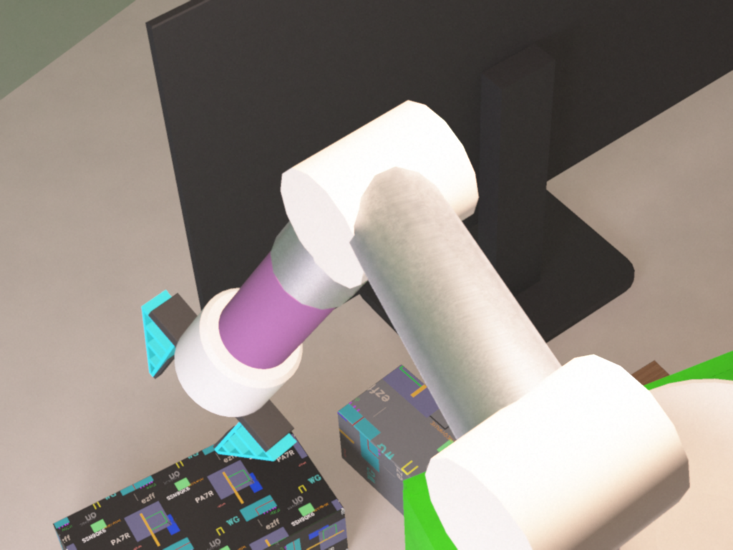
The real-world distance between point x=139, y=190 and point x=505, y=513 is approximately 1.09 m.
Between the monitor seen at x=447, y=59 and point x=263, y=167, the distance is 0.17 m.
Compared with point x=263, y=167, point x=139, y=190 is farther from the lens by 0.41 m.
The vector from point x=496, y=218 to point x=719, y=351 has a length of 0.24 m.
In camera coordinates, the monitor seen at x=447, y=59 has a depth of 1.18 m.
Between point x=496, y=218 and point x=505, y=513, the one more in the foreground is point x=505, y=513.
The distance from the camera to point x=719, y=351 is 1.37 m.
